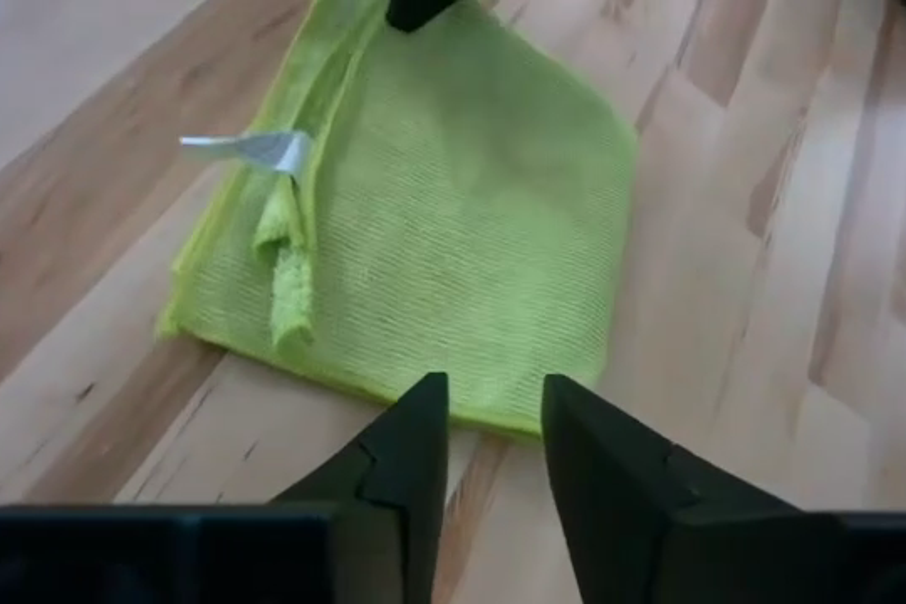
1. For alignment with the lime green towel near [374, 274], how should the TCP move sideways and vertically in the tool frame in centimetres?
3.9 cm to the left, 0.0 cm up
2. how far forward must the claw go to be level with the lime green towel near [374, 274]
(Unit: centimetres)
9.0 cm
